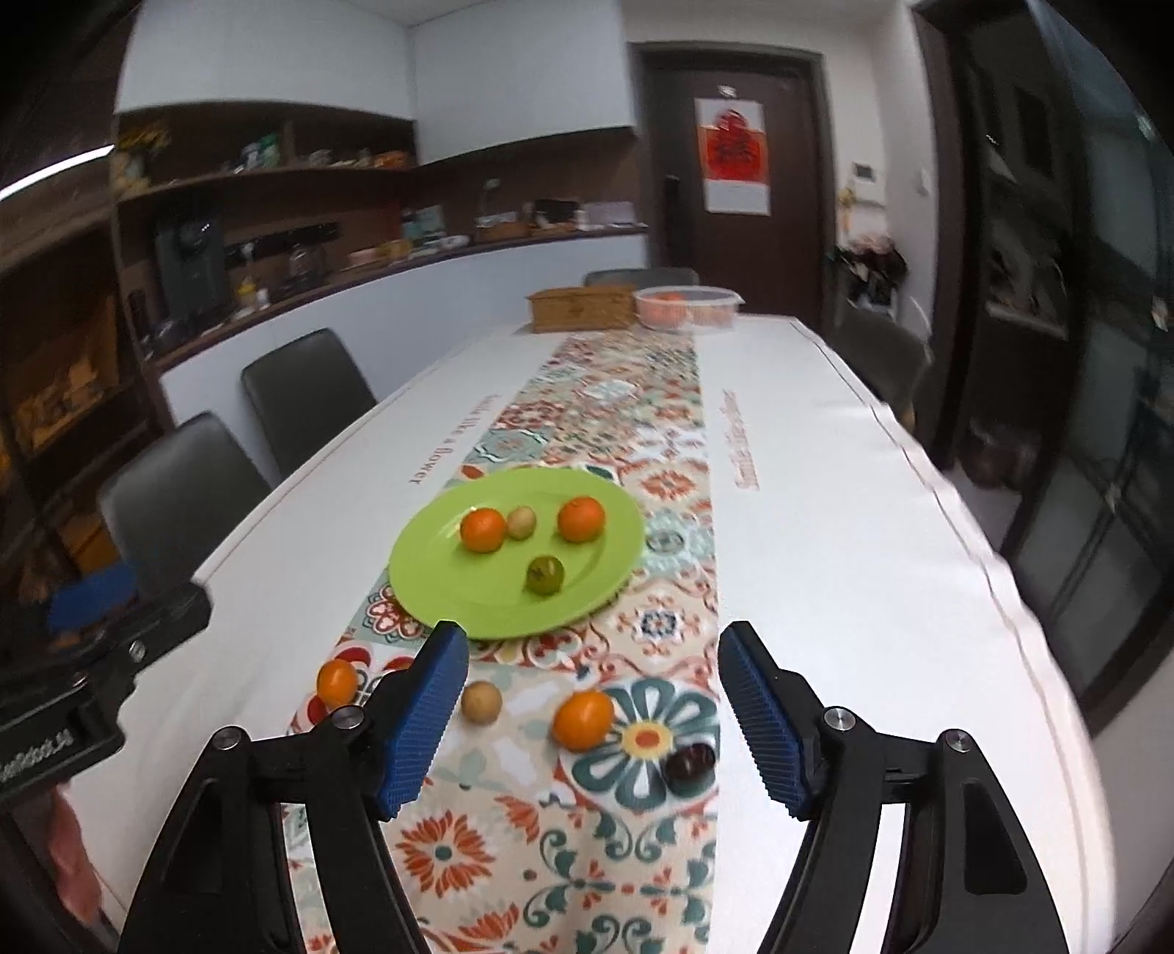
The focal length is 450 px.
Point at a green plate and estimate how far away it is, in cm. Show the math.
Pixel: (438, 581)
Edge pixels: (395, 595), (638, 510)
Span in pixels = √((638 − 395)² + (595 − 510)²) = 257 px
Actual span ≈ 21.7 cm
Distance from the camera = focal length × actual span ÷ span in pixels = 450 × 21.7 ÷ 257 = 38.0 cm
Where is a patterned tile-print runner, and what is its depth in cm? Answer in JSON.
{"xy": [527, 846], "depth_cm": 18.8}
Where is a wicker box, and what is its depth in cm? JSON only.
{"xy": [601, 306], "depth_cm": 103.0}
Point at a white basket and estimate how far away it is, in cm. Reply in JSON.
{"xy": [666, 306], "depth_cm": 98.8}
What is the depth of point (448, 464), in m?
0.548
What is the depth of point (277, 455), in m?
0.925
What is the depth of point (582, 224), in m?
1.892
